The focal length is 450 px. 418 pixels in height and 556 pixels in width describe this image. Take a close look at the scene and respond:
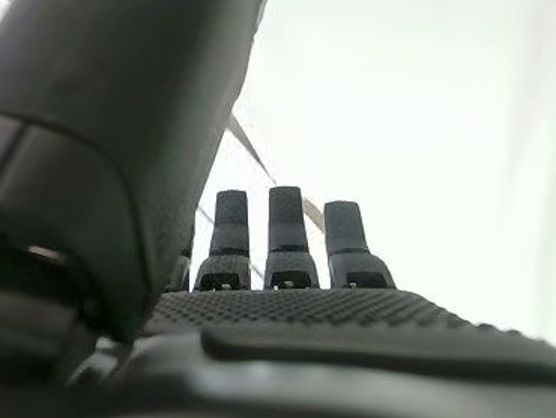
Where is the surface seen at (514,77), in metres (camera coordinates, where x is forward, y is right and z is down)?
(0.289, 0.139, -0.080)

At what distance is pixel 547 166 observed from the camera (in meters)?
0.312

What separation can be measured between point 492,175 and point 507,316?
14.4 centimetres

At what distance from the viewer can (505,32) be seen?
27.7 centimetres

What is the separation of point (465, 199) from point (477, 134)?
62 millimetres

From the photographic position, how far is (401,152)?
15.13 inches

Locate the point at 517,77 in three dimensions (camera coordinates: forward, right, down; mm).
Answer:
(288, 140, -79)

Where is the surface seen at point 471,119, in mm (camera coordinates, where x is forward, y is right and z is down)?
(325, 128, -62)

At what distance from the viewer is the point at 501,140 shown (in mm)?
320

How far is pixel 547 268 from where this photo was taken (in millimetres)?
362

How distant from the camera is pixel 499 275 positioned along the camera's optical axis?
39.9 centimetres

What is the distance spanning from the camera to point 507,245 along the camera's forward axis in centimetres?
37.3

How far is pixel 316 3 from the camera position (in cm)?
34.5

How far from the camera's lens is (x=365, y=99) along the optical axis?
0.374 m
